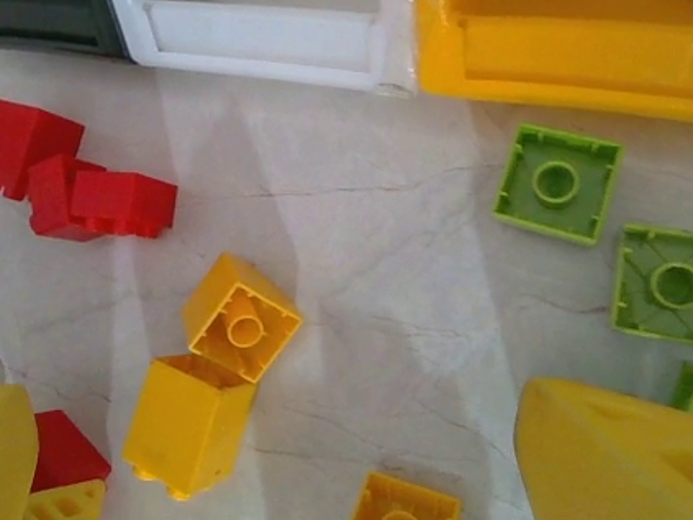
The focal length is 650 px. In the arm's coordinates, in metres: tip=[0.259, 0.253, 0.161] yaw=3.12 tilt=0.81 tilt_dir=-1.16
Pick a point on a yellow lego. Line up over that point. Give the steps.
Yellow lego: at (240, 319)
Spot straight below the gripper: (445, 373)
Offset right in the picture ≈ -0.069 m
Offset up in the picture ≈ 0.020 m
Picture right, in the arm's axes = (cos(yaw), sin(yaw)) = (cos(3.12), sin(3.12)) = (-1.000, 0.022)
Picture up, in the arm's axes = (-sin(yaw), cos(yaw)) = (-0.022, -1.000)
Move = offset right × picture right + offset up × picture up = -0.069 × (-1.000, 0.022) + 0.020 × (-0.022, -1.000) = (0.069, -0.022) m
Goal = tip + move = (0.259, 0.253) + (0.069, -0.022) = (0.328, 0.231) m
Distance to move = √(0.069² + (-0.022)²) = 0.072 m
Lined up already (within 0.02 m)? 0.072 ≥ 0.02, so no
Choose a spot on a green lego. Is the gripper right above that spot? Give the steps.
Green lego: at (559, 177)
Spot straight below the gripper: (445, 373)
Offset right in the picture ≈ 0.044 m
Offset up in the picture ≈ 0.060 m
Picture right, in the arm's axes = (cos(yaw), sin(yaw)) = (cos(3.12), sin(3.12)) = (-1.000, 0.022)
Picture up, in the arm's axes = (-sin(yaw), cos(yaw)) = (-0.022, -1.000)
Move = offset right × picture right + offset up × picture up = 0.044 × (-1.000, 0.022) + 0.060 × (-0.022, -1.000) = (-0.045, -0.059) m
Goal = tip + move = (0.259, 0.253) + (-0.045, -0.059) = (0.214, 0.194) m
Distance to move = √((-0.045)² + (-0.059)²) = 0.074 m
Lined up (within 0.02 m)? 0.074 ≥ 0.02, so no
